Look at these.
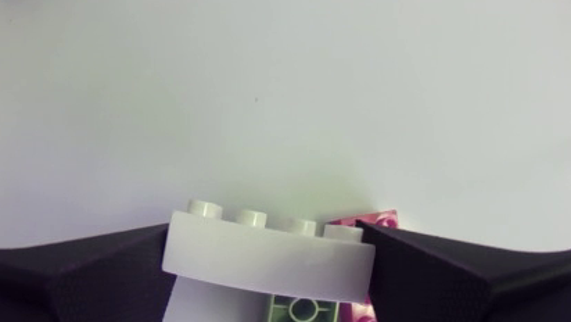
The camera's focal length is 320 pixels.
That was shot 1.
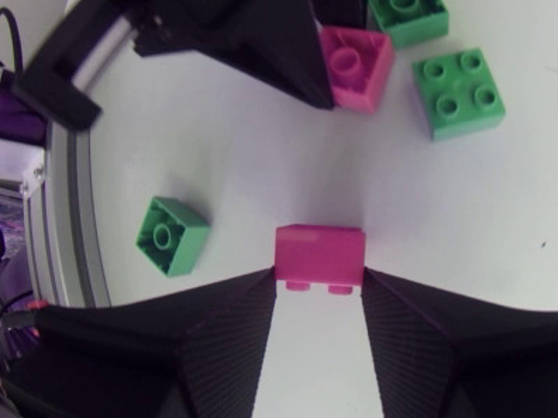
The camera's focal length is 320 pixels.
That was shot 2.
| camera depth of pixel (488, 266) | 11.2cm. |
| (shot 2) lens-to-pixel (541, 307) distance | 9.9cm. |
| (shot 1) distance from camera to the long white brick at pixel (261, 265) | 10.0cm. |
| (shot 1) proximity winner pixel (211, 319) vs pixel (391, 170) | Pixel (211, 319). |
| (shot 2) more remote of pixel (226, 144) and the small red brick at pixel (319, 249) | Pixel (226, 144). |
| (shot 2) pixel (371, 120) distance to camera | 13.6cm. |
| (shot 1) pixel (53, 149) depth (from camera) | 15.0cm. |
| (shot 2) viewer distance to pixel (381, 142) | 13.4cm. |
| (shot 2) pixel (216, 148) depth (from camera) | 17.4cm. |
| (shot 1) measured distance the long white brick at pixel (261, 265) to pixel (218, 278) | 1.5cm. |
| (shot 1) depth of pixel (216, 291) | 14.7cm. |
